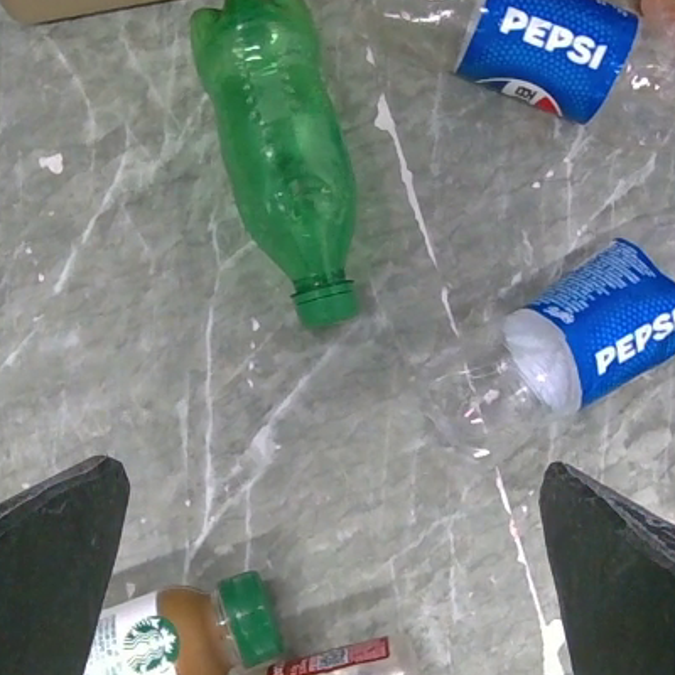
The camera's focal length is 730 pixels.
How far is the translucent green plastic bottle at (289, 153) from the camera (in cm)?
34.6
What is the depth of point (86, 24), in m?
0.390
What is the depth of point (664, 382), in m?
0.395
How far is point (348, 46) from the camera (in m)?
0.404
